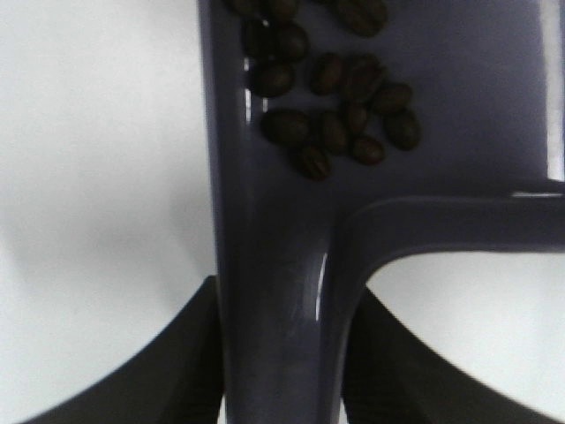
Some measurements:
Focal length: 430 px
Q: What's the z-distance of the coffee bean at <327, 74> from the camera in mm?
A: approx. 101 millimeters
Q: depth of the dark grey dustpan at <282, 222>
[mm]
A: approx. 115 millimeters
Q: Give me the depth of the surface at <294, 177>. [mm]
A: approx. 111 millimeters
Q: How far from the camera would you say the surface at <321, 315> is in mm?
A: approx. 126 millimeters
Q: If you measured straight from the coffee bean at <327, 74> to the surface at <294, 177> with a ruler, what would you get in mm?
A: approx. 27 millimeters
